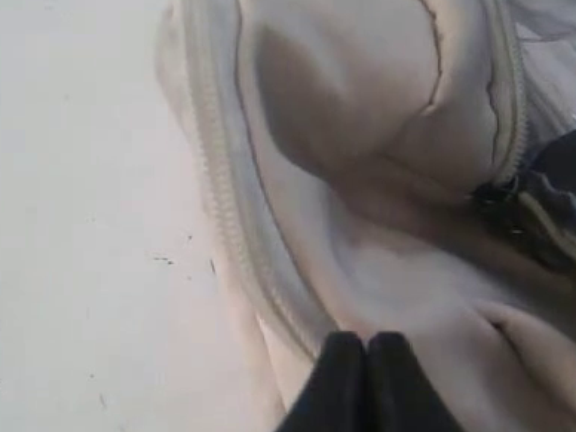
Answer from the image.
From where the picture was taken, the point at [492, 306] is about 149 millimeters away.
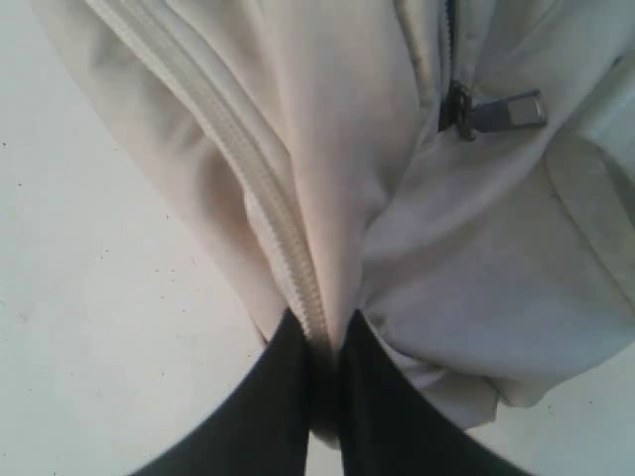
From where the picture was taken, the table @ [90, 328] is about 252 millimeters away.
